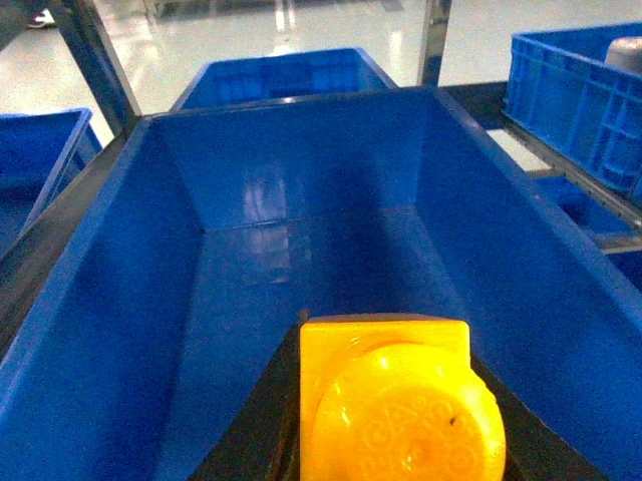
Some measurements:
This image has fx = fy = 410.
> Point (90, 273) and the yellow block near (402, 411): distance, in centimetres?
29.3 cm
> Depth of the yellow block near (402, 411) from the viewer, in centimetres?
6.1 cm
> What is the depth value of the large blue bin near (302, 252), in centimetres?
54.0 cm
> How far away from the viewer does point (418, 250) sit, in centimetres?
52.8 cm
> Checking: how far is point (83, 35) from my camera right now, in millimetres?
738 mm
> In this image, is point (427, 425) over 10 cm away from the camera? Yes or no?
No
